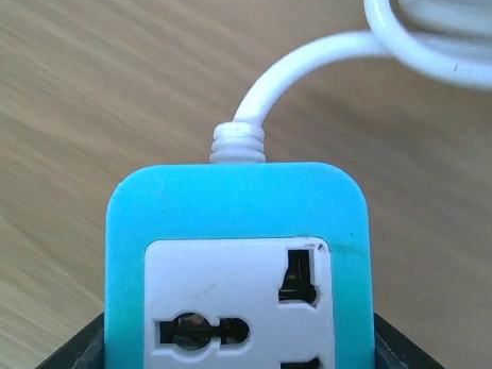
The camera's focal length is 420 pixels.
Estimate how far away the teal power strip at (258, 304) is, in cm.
7.6
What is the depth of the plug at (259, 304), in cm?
7.6
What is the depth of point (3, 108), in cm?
13.0
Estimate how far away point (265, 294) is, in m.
0.074
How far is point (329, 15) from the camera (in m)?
0.145
